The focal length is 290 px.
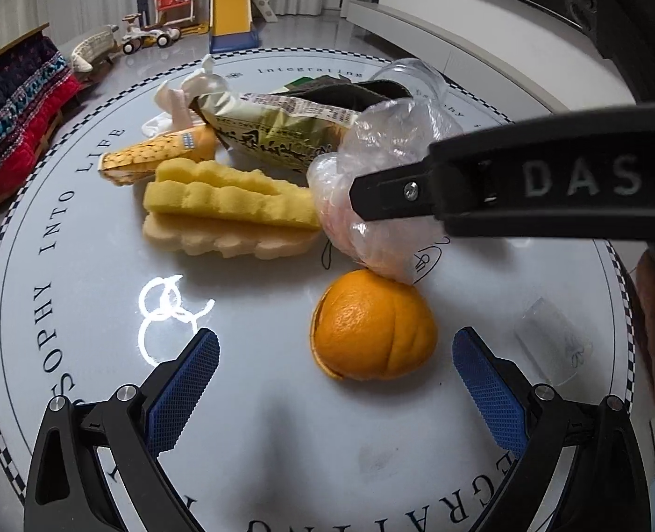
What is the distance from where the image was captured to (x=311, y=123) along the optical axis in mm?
171

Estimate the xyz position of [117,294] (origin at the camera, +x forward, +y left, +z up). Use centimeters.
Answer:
(15.8, 14.3, -2.0)

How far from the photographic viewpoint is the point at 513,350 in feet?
0.553

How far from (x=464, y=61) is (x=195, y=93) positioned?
1361 millimetres

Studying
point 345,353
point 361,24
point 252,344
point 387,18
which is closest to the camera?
point 345,353

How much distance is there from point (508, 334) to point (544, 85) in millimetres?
1408

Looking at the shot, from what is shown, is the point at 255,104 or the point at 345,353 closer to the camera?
the point at 345,353

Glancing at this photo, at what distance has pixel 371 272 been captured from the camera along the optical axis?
14.1 centimetres

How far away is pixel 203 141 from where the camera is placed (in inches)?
6.83

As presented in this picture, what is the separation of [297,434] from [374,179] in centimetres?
12.7

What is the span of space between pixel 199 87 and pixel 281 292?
0.213m

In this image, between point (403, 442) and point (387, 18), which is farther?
point (387, 18)

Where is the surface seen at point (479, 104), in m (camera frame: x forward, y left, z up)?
(0.391, -0.259, 0.276)

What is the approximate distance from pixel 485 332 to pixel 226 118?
231mm

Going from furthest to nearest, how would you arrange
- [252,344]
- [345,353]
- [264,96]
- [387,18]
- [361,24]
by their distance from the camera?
[361,24], [387,18], [264,96], [252,344], [345,353]

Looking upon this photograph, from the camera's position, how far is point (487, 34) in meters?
1.001

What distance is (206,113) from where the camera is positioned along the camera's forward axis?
0.169 m

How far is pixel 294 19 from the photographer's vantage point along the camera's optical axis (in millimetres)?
2290

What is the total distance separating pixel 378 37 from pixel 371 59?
2425 mm

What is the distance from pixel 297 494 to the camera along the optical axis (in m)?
0.114

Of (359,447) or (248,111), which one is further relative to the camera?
(248,111)

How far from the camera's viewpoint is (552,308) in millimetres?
191

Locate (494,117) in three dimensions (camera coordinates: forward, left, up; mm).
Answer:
(374, -274, 245)
